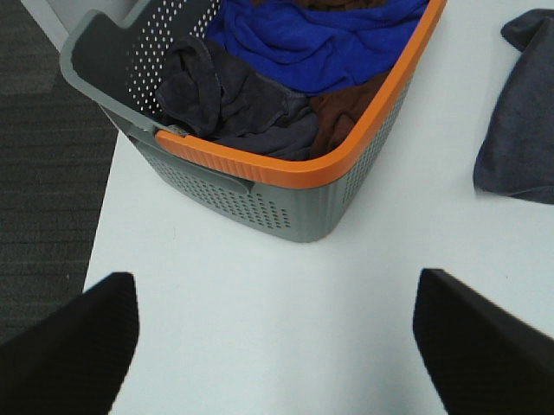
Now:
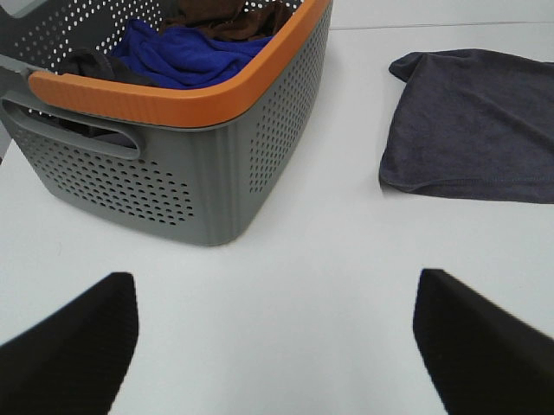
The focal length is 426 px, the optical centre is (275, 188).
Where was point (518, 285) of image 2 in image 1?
out of view
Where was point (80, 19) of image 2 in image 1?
[180, 6]
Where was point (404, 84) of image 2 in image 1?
[518, 54]
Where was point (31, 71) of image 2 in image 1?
[157, 129]
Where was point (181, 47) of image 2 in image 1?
[275, 25]
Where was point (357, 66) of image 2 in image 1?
[465, 27]
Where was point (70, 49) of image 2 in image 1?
[171, 39]
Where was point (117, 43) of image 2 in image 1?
[212, 18]
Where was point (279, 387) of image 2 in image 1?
[359, 381]
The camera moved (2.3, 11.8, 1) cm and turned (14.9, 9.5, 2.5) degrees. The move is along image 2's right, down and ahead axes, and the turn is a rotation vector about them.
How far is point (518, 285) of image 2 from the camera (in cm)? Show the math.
Match in image 1: out of view, so can't triangulate
Depth ≈ 40.4 cm
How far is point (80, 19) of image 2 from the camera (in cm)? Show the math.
Match in image 1: (180, 6)
Lens distortion: small
Corrected for the turn = (180, 6) rotated by (-14.9, -9.5, -2.5) degrees = (106, 126)
Disparity in y = 126 − 19 = 107 px
Pixels from centre = 126 − 188 = -62 px
Depth = (focal length × move down − pixels from centre × move ahead) / disparity = (426 × 11.8 − (-62) × 1) / 107 = (5026.8 − (-62)) / 107 = 5088.8 / 107 = 47.6 cm
